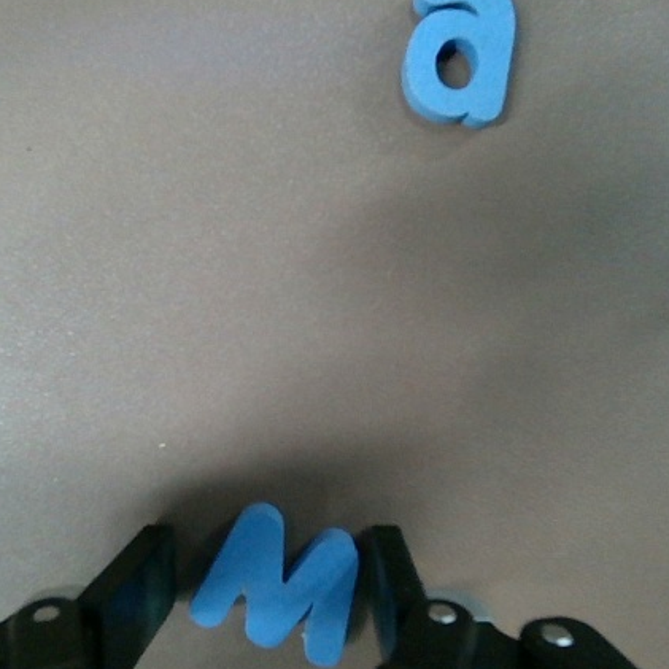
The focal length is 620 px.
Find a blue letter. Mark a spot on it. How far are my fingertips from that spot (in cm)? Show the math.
Where the fingertips would meet: pixel (269, 574), depth: about 16.4 cm
Blue letter: pixel (248, 566), depth: about 14.4 cm
Forward = object depth - fingertip depth = 14.4 - 16.4 = -2.0 cm
Right of the fingertips: about -0.4 cm
Down from the fingertips: about -0.9 cm
Total distance = sqrt(forward^2 + right^2 + down^2) = sqrt((-2.0)^2 + (-0.4)^2 + (-0.9)^2) = 2.2 cm
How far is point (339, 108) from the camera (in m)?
0.146
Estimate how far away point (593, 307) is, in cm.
15.1
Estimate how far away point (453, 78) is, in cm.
14.6
